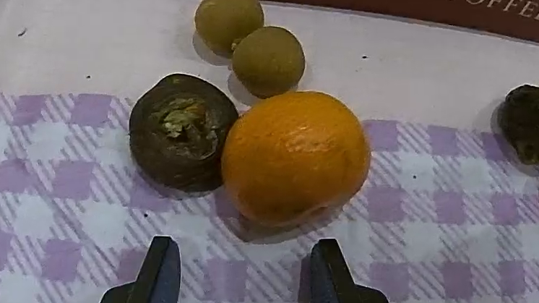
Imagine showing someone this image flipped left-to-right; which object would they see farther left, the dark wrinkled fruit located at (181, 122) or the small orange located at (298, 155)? the small orange
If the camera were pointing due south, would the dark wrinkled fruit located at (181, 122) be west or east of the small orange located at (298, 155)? east
